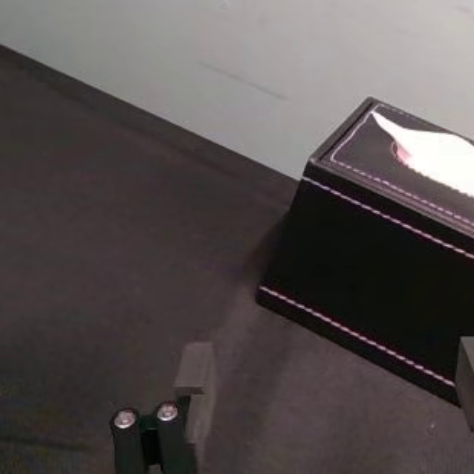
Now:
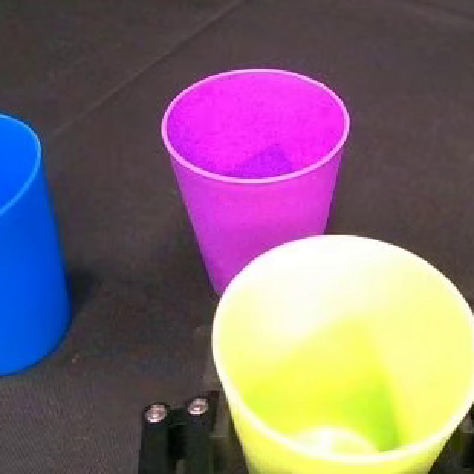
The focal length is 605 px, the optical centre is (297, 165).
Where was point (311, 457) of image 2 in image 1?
out of view
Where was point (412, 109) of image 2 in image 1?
[93, 235]
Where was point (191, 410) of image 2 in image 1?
out of view
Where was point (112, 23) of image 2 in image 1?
out of view
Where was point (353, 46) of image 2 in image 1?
[57, 164]
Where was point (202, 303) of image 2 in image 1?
out of view
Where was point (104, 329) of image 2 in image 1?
out of view
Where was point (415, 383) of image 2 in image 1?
out of view
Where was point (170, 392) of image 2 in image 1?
out of view
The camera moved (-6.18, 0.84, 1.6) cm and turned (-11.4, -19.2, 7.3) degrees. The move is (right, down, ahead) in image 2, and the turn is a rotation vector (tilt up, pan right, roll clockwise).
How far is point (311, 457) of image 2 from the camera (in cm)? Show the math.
In image 1: out of view, so can't triangulate
Depth by eye: about 12.5 cm
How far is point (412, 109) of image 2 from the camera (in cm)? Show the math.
In image 1: (93, 235)
Lens distortion: small
Corrected for the turn = (93, 235) rotated by (11.4, 19.2, -7.3) degrees = (306, 124)
Parallax in x = 306 - 412 = -106 px
Pixels from centre = 306 - 297 = 9 px
Depth = (focal length * move right - pixels from centre * move ahead) / parallax = (605 * (-6.18) - 9 * 1.6) / (-106) = (-3738.9 - 14.4) / (-106) = -3753.3 / (-106) = 35.4 cm
